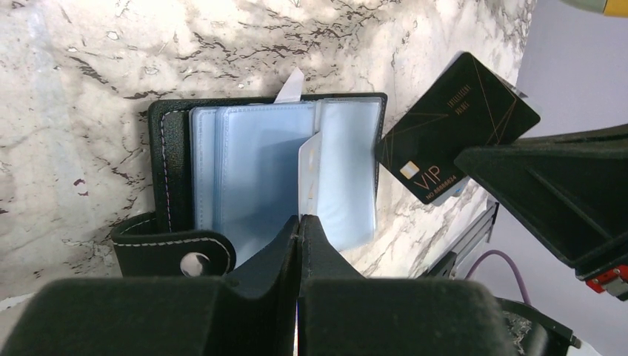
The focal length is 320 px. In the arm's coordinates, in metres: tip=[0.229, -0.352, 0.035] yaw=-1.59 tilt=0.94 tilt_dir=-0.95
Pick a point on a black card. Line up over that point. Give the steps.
Black card: pixel (469, 113)
Where the gripper would land: (278, 211)
Gap right in the image ~ 0.099 m
Gap up in the image ~ 0.042 m
Image right, in the arm's axes = (cos(yaw), sin(yaw)) = (cos(-1.59), sin(-1.59)) = (-0.019, -1.000)
Image up, in the arm's axes = (-sin(yaw), cos(yaw)) = (1.000, -0.019)
Move = gap right * image right + gap up * image up = 0.099 * (-0.019, -1.000) + 0.042 * (1.000, -0.019) = (0.040, -0.100) m
New position = tip + move = (0.229, -0.352) + (0.040, -0.100) = (0.269, -0.452) m
Length of the move = sqrt(0.040**2 + (-0.100)**2) = 0.108 m
Already lined up (within 0.02 m)? 0.108 >= 0.02, so no
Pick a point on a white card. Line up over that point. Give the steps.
White card: pixel (310, 147)
Where the gripper would land: (278, 211)
Gap right in the image ~ 0.024 m
Gap up in the image ~ 0.026 m
Image right, in the arm's axes = (cos(yaw), sin(yaw)) = (cos(-1.59), sin(-1.59)) = (-0.019, -1.000)
Image up, in the arm's axes = (-sin(yaw), cos(yaw)) = (1.000, -0.019)
Move = gap right * image right + gap up * image up = 0.024 * (-0.019, -1.000) + 0.026 * (1.000, -0.019) = (0.026, -0.024) m
New position = tip + move = (0.229, -0.352) + (0.026, -0.024) = (0.255, -0.376) m
Length of the move = sqrt(0.026**2 + (-0.024)**2) = 0.035 m
Already lined up (within 0.02 m)? 0.035 >= 0.02, so no
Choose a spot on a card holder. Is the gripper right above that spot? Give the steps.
Card holder: pixel (173, 155)
Where the gripper would land: (278, 211)
Gap right in the image ~ -0.045 m
Gap up in the image ~ 0.037 m
Image right, in the arm's axes = (cos(yaw), sin(yaw)) = (cos(-1.59), sin(-1.59)) = (-0.019, -1.000)
Image up, in the arm's axes = (-sin(yaw), cos(yaw)) = (1.000, -0.019)
Move = gap right * image right + gap up * image up = -0.045 * (-0.019, -1.000) + 0.037 * (1.000, -0.019) = (0.038, 0.044) m
New position = tip + move = (0.229, -0.352) + (0.038, 0.044) = (0.267, -0.308) m
Length of the move = sqrt(0.038**2 + 0.044**2) = 0.058 m
Lined up (within 0.02 m)? 0.058 >= 0.02, so no
